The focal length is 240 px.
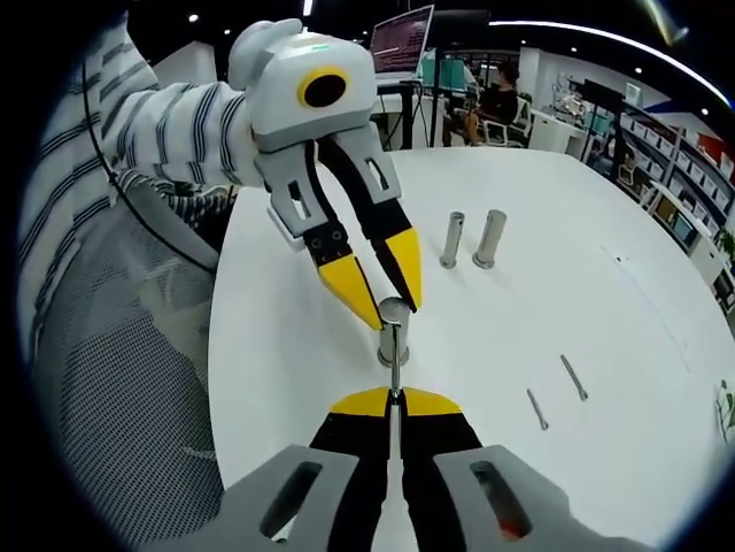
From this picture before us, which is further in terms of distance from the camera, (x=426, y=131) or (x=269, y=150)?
(x=426, y=131)

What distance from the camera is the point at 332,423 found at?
0.239 ft

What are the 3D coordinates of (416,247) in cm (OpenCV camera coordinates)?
(1.9, -2.0, 14.4)

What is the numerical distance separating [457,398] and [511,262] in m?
0.177

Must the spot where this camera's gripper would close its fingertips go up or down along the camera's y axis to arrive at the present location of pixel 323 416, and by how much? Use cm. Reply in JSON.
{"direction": "down", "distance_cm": 3.9}

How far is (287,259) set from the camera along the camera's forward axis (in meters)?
0.274

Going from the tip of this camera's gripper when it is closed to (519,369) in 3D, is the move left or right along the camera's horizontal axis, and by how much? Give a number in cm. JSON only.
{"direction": "right", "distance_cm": 11.2}

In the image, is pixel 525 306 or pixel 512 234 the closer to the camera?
pixel 525 306

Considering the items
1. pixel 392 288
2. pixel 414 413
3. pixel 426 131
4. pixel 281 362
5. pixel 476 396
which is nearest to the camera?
pixel 414 413

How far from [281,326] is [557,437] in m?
0.265

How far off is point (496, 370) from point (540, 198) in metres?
0.377

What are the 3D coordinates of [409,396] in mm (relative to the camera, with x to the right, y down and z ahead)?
(12, 53, 103)

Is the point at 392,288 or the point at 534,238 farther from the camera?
the point at 534,238

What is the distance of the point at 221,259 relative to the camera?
28.2 centimetres

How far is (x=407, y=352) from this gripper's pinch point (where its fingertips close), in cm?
6.8

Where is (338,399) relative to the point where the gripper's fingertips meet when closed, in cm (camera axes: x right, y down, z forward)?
(-3.9, 2.8, 4.2)

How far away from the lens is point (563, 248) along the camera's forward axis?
282 millimetres

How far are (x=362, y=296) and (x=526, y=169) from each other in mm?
583

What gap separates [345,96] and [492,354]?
8.51 inches

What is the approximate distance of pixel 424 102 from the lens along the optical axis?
1544 millimetres

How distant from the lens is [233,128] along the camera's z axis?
137 mm

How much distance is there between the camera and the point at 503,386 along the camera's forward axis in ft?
0.551

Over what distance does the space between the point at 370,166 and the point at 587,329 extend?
27.0cm

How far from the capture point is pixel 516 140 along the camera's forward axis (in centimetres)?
270.4

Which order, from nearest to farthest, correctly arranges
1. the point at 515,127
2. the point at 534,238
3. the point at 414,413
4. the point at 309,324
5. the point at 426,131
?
the point at 414,413, the point at 309,324, the point at 534,238, the point at 426,131, the point at 515,127

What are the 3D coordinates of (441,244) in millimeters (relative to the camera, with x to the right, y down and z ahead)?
(69, -45, 285)

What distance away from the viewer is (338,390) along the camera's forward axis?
17.2 cm
